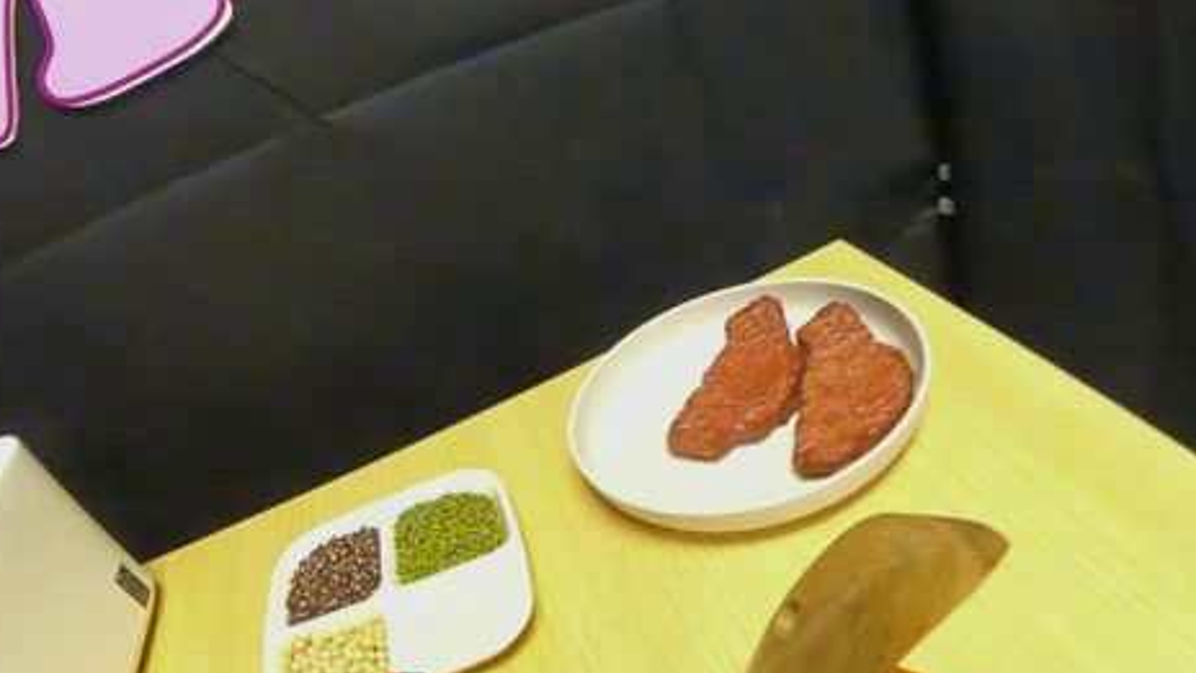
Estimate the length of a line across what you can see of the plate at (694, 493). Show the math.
True span: about 20.2 cm
Opposite edges: (576, 457), (928, 356)
Span in the image = sqrt((928 - 576)^2 + (457 - 356)^2) = 366 px
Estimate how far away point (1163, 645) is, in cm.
23.8
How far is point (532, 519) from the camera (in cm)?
44.1
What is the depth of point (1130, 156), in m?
0.650
